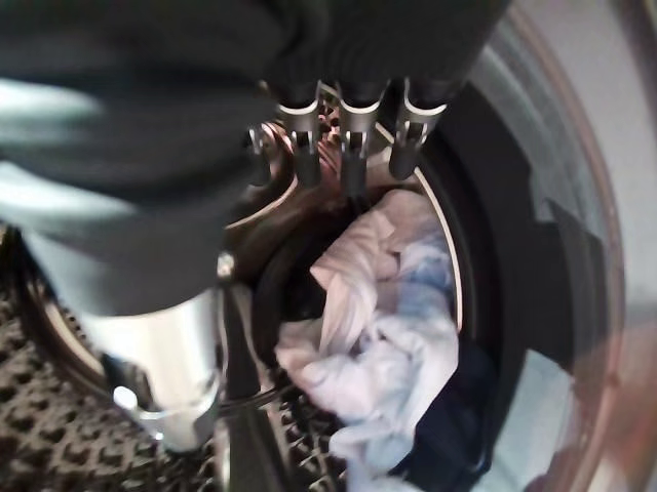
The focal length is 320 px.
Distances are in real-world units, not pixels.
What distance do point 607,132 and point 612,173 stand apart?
0.02 m

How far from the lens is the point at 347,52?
6.2 centimetres

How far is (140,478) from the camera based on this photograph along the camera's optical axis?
0.32 m

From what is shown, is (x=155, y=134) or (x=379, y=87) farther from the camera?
(x=379, y=87)

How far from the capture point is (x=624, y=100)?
0.14 metres

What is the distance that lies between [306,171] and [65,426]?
339mm

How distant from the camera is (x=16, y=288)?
13.96 inches

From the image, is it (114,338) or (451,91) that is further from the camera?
(451,91)

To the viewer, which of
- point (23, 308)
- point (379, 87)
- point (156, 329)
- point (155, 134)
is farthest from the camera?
point (23, 308)

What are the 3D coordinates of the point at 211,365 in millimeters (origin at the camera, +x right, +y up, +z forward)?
(-25, -26, 81)

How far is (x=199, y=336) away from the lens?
0.07 meters

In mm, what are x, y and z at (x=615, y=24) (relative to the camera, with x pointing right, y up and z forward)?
(121, 96, 126)

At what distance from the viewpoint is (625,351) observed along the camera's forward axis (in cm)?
15.9

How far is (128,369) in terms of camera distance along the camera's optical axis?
69 millimetres

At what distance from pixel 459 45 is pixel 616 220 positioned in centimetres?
14.8

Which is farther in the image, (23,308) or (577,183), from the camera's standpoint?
(23,308)

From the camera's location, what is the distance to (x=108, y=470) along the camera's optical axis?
30.1 cm

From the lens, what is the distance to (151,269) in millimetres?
57

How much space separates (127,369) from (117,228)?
3.5 cm

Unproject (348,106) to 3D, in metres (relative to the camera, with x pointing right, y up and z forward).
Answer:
(0.013, 0.056, 0.116)

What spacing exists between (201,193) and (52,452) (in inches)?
13.72

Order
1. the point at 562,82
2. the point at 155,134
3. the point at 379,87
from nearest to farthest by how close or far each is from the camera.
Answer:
1. the point at 155,134
2. the point at 379,87
3. the point at 562,82

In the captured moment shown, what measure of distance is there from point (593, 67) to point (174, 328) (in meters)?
0.19
